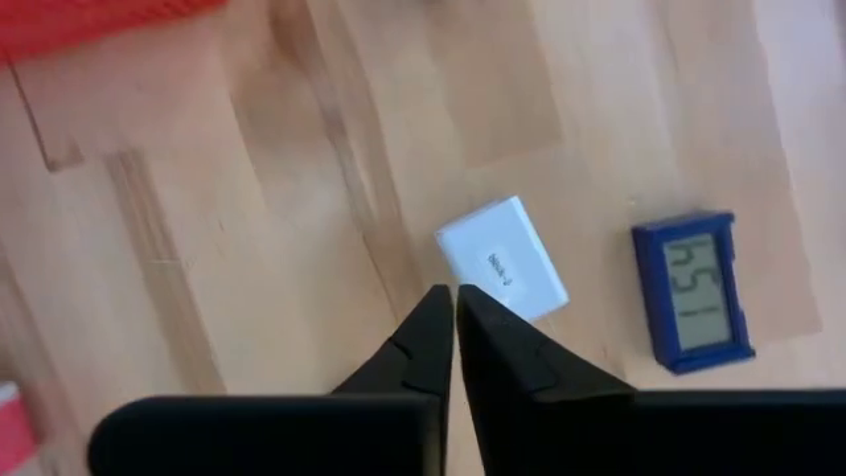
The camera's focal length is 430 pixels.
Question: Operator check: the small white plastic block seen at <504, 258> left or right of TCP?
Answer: Right.

